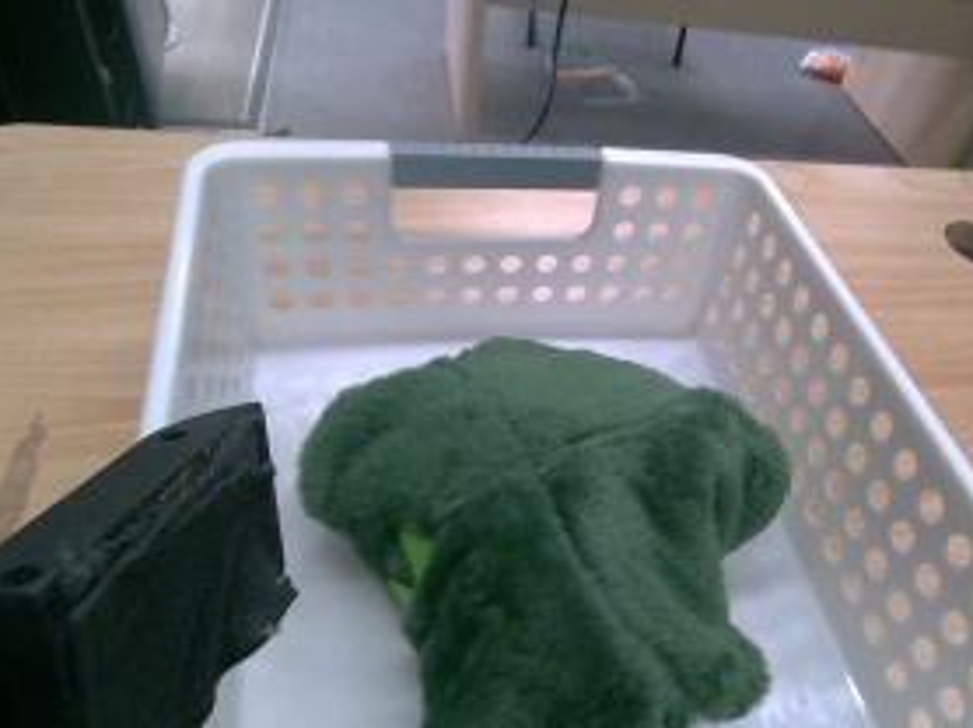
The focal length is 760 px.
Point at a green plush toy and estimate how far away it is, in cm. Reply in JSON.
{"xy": [565, 561], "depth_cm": 18.5}
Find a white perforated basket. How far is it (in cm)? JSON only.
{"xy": [862, 383], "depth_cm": 24.3}
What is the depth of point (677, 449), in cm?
21.3
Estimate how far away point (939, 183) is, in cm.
50.0
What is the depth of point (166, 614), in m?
0.07
